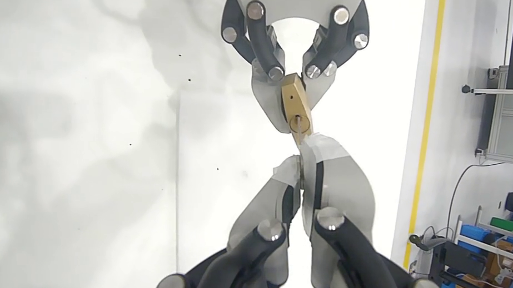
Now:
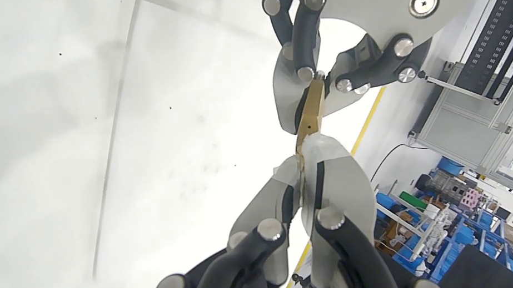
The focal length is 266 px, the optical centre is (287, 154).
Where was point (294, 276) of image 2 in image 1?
out of view
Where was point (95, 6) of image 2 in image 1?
[150, 104]
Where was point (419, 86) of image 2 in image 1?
[469, 101]
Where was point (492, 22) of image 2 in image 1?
out of view
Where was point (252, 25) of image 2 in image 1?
hidden
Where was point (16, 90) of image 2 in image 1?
[102, 176]
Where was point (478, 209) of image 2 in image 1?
out of view
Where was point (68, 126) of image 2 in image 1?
[142, 198]
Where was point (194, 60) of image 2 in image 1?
[230, 125]
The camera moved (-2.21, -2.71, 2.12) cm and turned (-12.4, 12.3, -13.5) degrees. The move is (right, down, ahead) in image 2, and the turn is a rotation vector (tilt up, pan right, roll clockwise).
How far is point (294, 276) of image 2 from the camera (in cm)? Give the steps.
Same point in image 1: out of view, so can't triangulate
Depth by eye ≈ 259.2 cm
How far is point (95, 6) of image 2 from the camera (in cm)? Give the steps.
Same point in image 1: (150, 104)
Lens distortion: too large to triangulate
Depth by eye ≈ 17.6 cm
